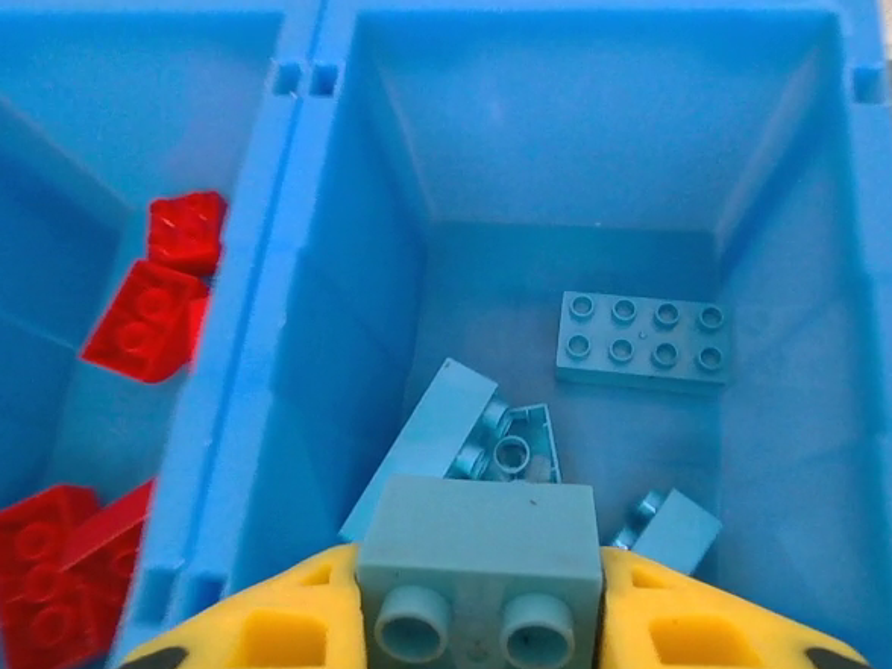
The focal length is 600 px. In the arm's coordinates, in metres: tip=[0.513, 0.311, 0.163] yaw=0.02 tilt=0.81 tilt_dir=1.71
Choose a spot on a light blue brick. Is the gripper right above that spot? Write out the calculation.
Light blue brick: pixel (478, 554)
Where the gripper would land: (493, 582)
Offset right in the picture ≈ 0.000 m
Offset up in the picture ≈ 0.004 m
Picture right, in the arm's axes = (cos(yaw), sin(yaw)) = (cos(0.02), sin(0.02)) = (1.000, 0.020)
Picture up, in the arm's axes = (-sin(yaw), cos(yaw)) = (-0.020, 1.000)
Move = offset right * picture right + offset up * picture up = 0.000 * (1.000, 0.020) + 0.004 * (-0.020, 1.000) = (0.000, 0.004) m
New position = tip + move = (0.513, 0.311) + (0.000, 0.004) = (0.513, 0.315) m
Distance to move = sqrt(0.000^2 + 0.004^2) = 0.004 m
Lined up (within 0.02 m)? 0.004 < 0.02, so yes
